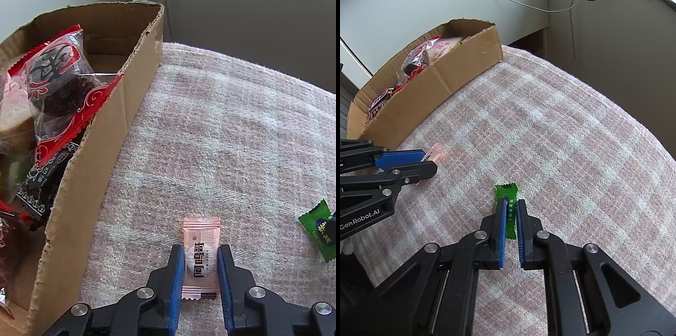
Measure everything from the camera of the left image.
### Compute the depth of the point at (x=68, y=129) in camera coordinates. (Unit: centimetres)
9.1 centimetres

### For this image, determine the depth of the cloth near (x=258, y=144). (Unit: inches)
6.3 inches

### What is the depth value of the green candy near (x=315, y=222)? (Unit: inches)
4.9 inches

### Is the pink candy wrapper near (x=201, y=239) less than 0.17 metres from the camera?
yes

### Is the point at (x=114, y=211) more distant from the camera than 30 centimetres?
no

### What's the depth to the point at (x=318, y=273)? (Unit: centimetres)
11.4 centimetres

